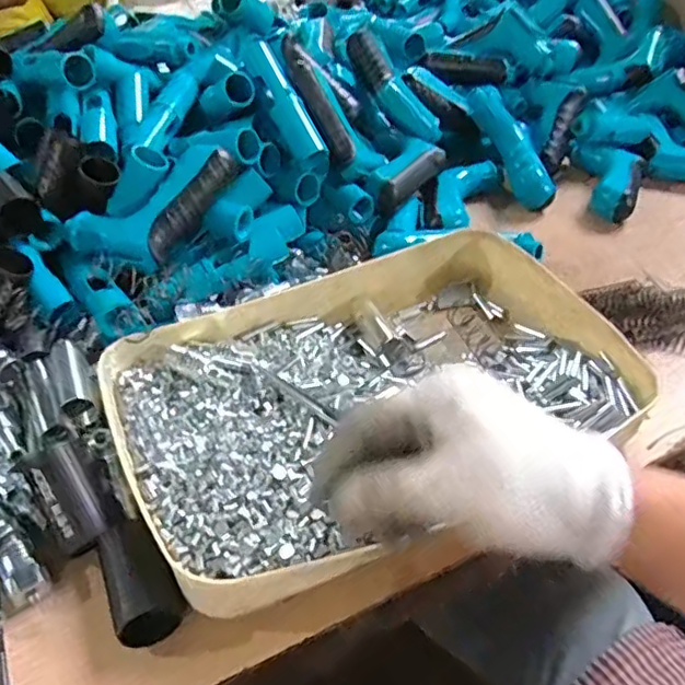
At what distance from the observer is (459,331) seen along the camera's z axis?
523mm

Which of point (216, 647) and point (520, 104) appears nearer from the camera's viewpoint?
point (216, 647)

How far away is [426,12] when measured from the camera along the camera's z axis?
1128 mm

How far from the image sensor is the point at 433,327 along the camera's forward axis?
53.3 centimetres

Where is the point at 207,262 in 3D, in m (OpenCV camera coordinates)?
(-0.107, -0.064, 0.528)

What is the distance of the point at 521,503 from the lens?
25.7 centimetres

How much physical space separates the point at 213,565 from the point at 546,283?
0.324 m

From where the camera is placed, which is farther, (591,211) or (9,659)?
(591,211)

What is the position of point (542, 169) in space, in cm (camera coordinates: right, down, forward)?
(20.4, -17.8, 68.0)

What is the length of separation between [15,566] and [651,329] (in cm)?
47.4

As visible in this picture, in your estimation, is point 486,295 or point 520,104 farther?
point 520,104

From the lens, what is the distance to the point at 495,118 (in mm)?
702

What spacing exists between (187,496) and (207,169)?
26.4cm

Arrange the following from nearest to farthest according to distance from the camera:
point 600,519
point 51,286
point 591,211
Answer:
point 600,519
point 51,286
point 591,211

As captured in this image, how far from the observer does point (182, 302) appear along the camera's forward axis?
0.498 m

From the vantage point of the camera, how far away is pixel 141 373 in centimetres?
47.8

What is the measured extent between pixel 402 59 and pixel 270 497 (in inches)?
22.02

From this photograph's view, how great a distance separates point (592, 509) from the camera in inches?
9.89

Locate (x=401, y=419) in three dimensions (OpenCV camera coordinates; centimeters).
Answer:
(2.5, 3.3, 28.5)

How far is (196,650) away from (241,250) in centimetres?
30.5

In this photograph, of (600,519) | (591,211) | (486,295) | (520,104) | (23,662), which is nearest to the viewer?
(600,519)

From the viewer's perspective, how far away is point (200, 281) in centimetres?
51.5

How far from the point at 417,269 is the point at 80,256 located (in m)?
0.272
